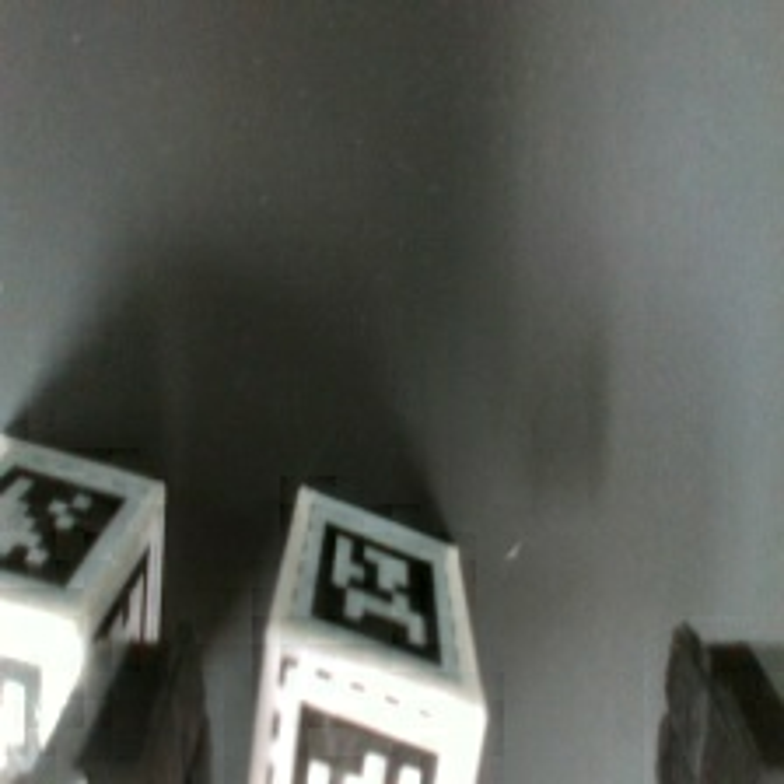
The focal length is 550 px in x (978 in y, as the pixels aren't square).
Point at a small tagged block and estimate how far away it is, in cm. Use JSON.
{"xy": [372, 677], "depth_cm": 7.5}
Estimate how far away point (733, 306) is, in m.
0.099
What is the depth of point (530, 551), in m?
0.105
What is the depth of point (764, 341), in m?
0.100
